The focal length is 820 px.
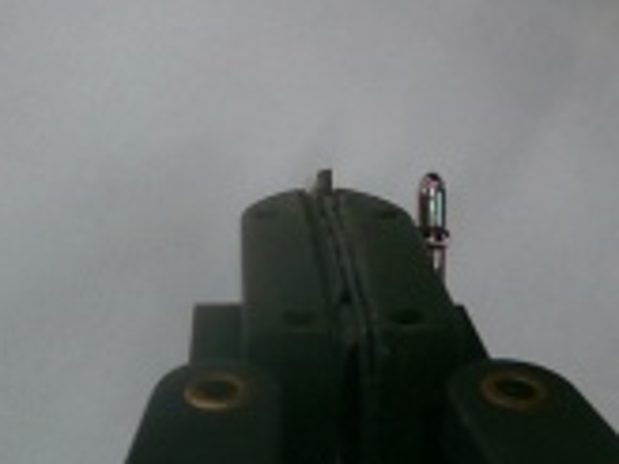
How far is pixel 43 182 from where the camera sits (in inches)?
5.32

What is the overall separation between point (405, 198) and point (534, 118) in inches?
1.09

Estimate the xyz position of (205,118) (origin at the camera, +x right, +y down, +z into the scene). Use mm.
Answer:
(-18, -20, 141)

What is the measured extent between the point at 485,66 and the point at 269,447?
10.1 centimetres

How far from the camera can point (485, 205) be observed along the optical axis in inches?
5.66

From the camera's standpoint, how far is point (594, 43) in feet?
0.499

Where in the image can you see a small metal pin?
[432, 209]

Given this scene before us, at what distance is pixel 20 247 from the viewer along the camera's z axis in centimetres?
13.3

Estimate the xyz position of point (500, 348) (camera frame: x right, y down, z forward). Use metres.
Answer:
(0.031, 0.019, 0.139)

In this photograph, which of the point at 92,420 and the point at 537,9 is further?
the point at 537,9

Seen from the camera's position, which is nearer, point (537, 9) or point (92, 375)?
point (92, 375)

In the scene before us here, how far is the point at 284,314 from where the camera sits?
83 millimetres

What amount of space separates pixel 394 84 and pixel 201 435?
0.093 m

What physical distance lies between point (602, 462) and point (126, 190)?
9.2cm

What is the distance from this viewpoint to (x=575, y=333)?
0.141 m

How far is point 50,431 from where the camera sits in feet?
0.419

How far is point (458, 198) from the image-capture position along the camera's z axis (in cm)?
14.3
